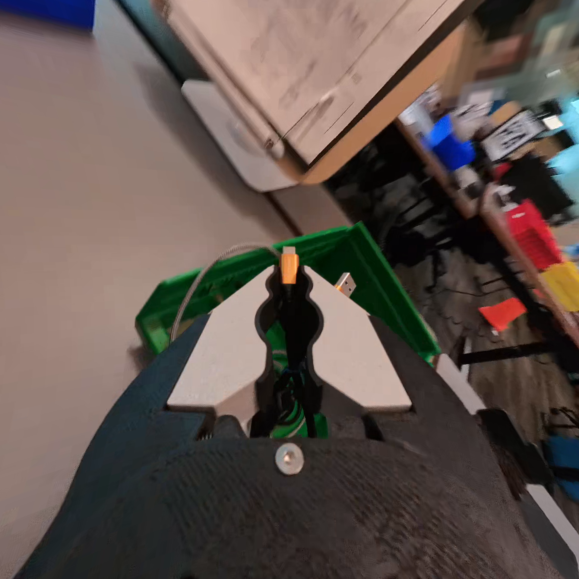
- does the surface at (573, 150) exceed 2 meters in distance from the camera
Reply YES or NO.
- YES
- how far away is the surface at (158, 178) from the surface at (226, 121)
- 0.20 meters
- Estimate depth: the surface at (398, 55).
- 0.26 meters
- Please determine how far apart the surface at (460, 185) and the surface at (398, 55) are.
- 1.33 meters
- closest to cam between the surface at (460, 185) and the surface at (226, 121)?
- The surface at (226, 121)
- Estimate how far from the lens the surface at (421, 257) is.
- 1.92 meters
